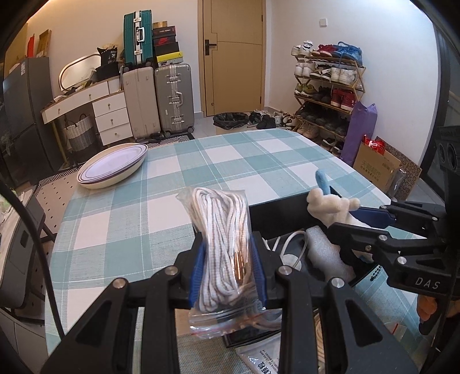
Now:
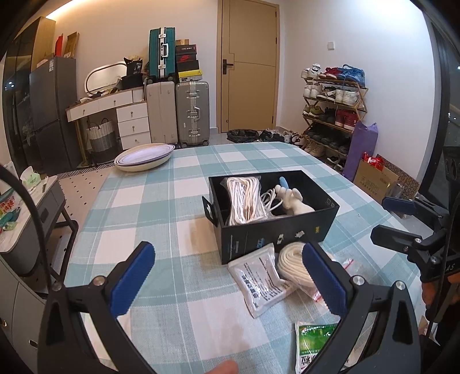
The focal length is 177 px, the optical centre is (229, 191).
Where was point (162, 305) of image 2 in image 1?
out of view
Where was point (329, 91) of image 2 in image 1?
[323, 69]
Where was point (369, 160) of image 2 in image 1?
[371, 143]
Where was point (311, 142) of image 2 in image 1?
[304, 123]
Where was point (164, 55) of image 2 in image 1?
[140, 39]
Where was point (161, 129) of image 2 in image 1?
[141, 119]
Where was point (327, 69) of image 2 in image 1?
[320, 46]
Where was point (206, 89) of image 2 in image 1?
[188, 72]
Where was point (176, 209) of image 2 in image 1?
[152, 253]
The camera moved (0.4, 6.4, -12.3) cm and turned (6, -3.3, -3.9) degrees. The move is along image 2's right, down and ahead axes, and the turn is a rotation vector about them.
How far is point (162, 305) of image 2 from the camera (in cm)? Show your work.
Same point in image 1: out of view, so can't triangulate
Depth ≈ 17.0 cm
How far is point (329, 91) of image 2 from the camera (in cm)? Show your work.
Same point in image 1: (323, 69)
Lens distortion: too large to triangulate
Depth ≈ 123.6 cm
